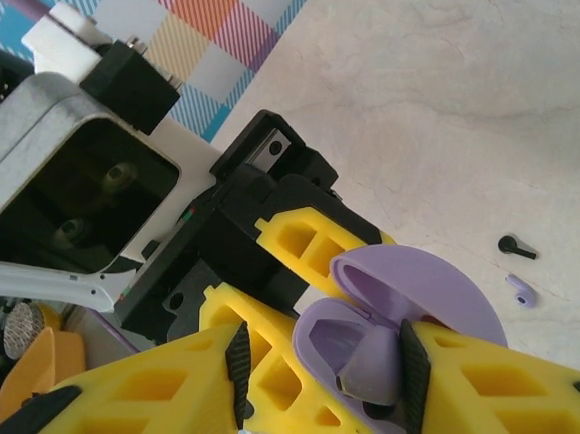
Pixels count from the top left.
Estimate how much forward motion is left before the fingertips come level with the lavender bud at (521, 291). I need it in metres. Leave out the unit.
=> 0.201
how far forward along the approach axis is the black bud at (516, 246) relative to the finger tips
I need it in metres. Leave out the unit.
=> 0.231
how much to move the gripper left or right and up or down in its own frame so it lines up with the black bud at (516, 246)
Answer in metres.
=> right: 0.179, then down: 0.126
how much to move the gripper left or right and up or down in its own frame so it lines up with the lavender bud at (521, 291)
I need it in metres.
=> right: 0.176, then down: 0.153
